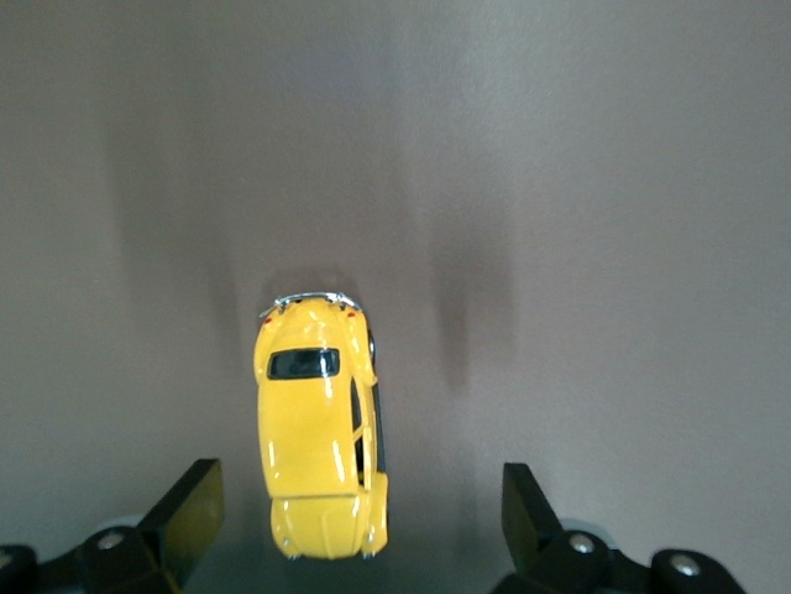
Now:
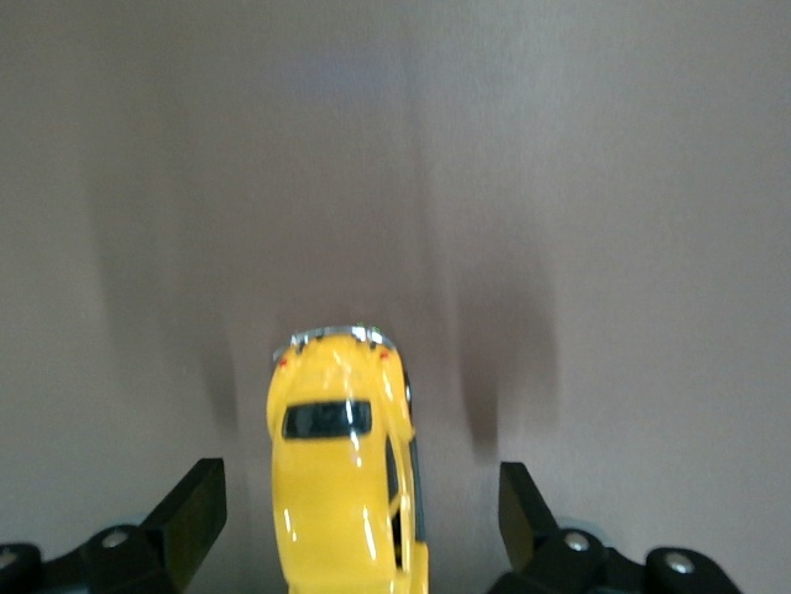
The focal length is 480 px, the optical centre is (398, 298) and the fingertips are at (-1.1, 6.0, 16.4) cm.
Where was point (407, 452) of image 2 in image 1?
[369, 392]
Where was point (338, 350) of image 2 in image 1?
[313, 310]
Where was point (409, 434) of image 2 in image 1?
[372, 379]
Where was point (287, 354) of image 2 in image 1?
[271, 314]
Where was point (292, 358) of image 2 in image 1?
[275, 316]
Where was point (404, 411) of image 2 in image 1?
[368, 360]
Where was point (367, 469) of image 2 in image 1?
[336, 403]
